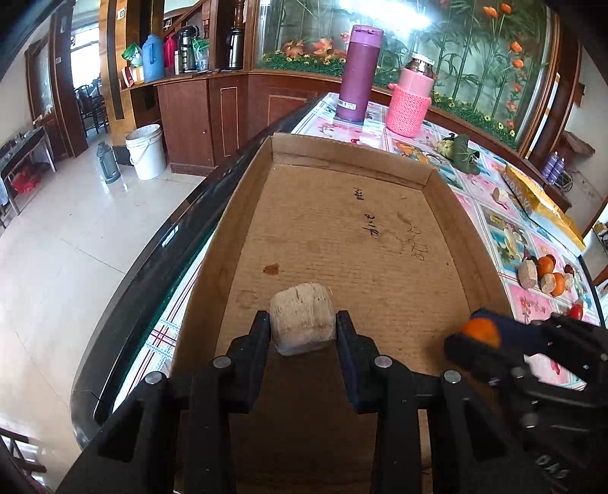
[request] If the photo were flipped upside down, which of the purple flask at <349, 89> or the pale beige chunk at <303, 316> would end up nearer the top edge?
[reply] the pale beige chunk
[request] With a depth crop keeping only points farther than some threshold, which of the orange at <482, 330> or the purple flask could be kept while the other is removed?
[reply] the purple flask
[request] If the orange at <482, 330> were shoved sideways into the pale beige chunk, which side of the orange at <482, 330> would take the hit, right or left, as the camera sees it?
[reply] left
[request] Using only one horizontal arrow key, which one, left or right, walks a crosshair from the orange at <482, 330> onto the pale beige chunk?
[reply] left
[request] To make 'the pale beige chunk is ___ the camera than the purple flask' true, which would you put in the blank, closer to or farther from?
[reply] closer to
